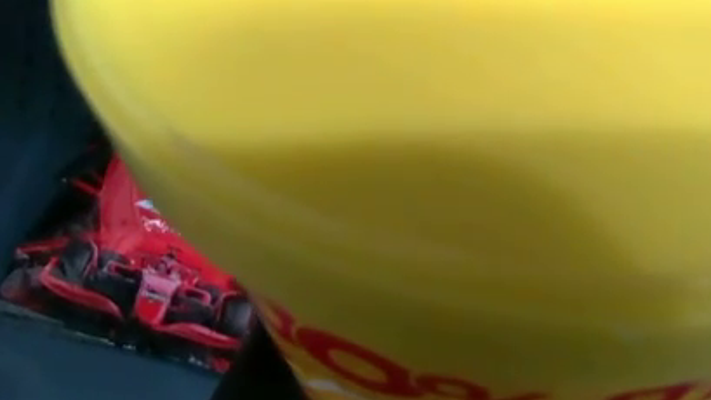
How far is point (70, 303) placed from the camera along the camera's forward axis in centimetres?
37.5

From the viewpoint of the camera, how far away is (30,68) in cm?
52.2

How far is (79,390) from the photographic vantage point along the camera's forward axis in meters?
0.37

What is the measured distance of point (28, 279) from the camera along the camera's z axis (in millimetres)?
375

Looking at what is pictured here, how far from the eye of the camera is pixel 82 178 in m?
0.40

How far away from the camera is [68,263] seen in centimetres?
37.2

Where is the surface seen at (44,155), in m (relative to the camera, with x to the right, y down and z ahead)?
(-0.263, -0.037, 0.525)

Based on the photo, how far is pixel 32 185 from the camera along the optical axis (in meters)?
0.49

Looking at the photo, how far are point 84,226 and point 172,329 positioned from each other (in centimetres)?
8.3

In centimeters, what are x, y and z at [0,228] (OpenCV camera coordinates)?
(-25.6, 2.2, 44.8)

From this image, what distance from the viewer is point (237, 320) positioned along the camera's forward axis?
0.39 metres

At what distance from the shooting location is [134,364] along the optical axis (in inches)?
15.70

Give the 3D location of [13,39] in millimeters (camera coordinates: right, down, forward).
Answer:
(-275, -130, 506)
